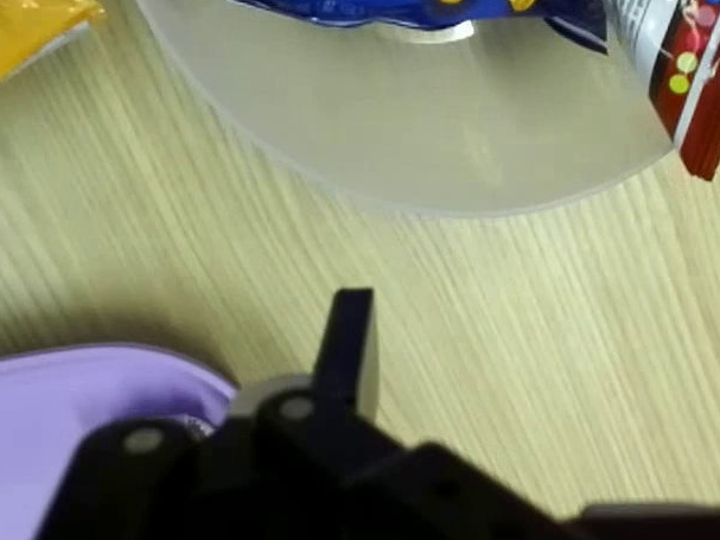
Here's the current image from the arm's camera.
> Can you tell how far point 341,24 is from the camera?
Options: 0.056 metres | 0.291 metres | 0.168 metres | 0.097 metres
0.291 metres
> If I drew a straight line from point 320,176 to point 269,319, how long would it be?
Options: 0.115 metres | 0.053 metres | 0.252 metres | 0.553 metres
0.115 metres
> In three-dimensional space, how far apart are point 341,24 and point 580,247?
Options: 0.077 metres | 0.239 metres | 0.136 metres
0.136 metres
